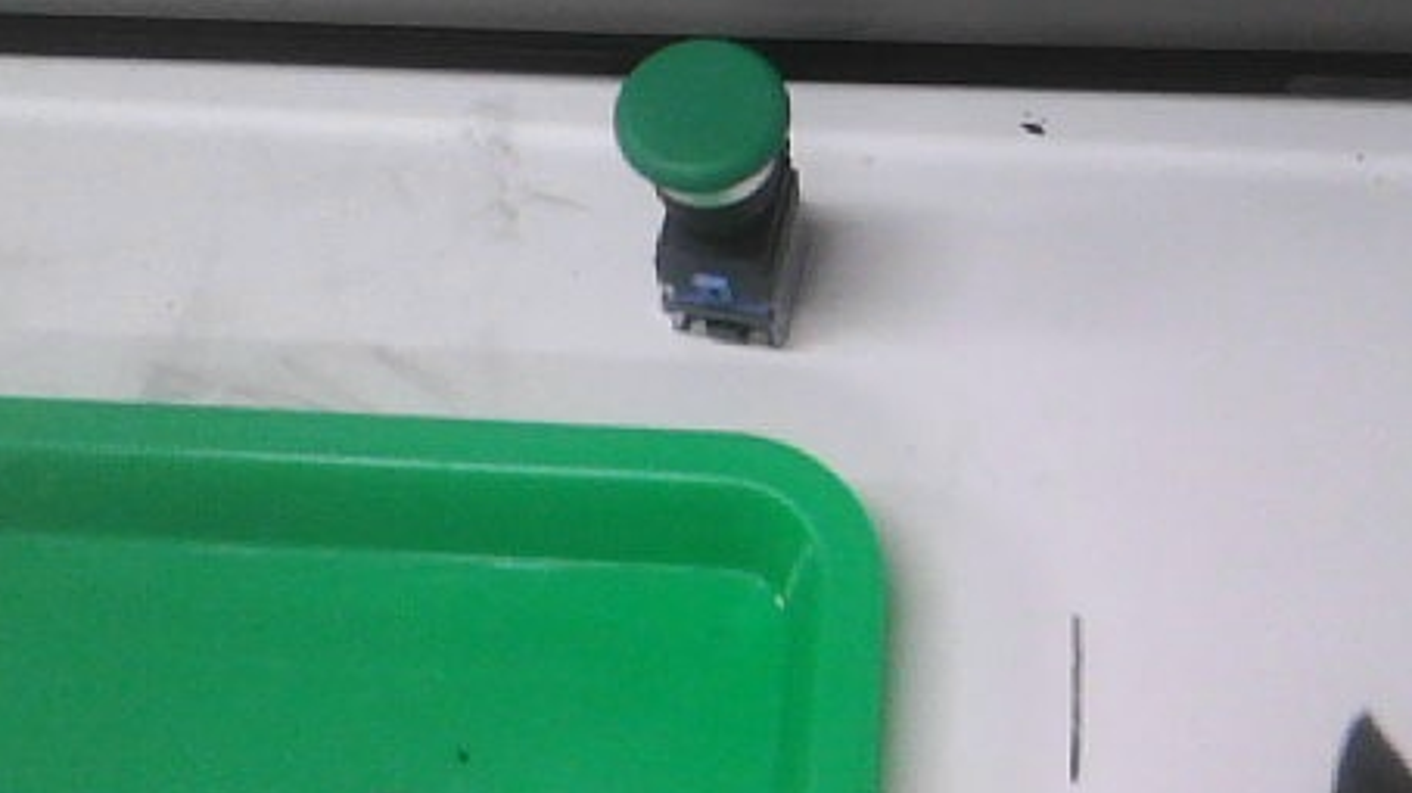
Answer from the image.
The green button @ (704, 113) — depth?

0.331 m

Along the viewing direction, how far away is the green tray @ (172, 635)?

0.362 m

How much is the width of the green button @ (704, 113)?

0.037 m

